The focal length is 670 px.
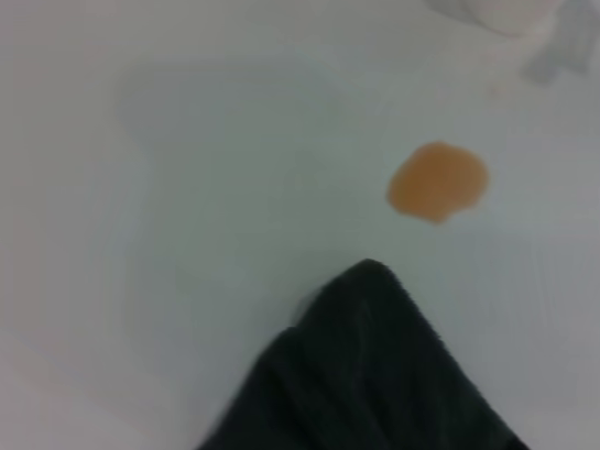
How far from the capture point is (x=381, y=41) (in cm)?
36.1

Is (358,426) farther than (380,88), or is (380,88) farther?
(380,88)

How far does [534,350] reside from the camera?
289 mm

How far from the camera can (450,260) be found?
302mm

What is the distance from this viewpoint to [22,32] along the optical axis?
12.35 inches

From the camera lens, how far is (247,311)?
269 millimetres

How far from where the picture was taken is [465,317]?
0.289m

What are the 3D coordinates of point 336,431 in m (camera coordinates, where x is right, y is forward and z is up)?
(0.013, 0.243, -0.075)

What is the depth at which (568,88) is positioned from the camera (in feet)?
1.226

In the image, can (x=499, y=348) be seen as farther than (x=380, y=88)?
No

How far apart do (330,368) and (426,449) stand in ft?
0.151

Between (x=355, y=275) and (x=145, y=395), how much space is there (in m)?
0.095

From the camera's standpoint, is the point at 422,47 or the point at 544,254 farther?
the point at 422,47

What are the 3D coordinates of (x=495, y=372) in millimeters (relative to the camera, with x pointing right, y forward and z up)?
(81, 280, -61)

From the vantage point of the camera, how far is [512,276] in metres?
0.305

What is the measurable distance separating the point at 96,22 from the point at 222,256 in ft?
0.450

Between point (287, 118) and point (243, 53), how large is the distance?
1.70 inches

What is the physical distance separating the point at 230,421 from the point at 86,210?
105 mm

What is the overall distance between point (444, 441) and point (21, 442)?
0.151 m

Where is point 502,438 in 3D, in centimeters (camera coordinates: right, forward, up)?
(7.8, 26.0, -8.2)

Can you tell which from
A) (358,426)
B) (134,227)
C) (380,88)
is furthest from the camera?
(380,88)

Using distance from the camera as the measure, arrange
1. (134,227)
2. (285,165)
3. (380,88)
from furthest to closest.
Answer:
(380,88) → (285,165) → (134,227)

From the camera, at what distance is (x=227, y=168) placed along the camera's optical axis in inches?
11.84
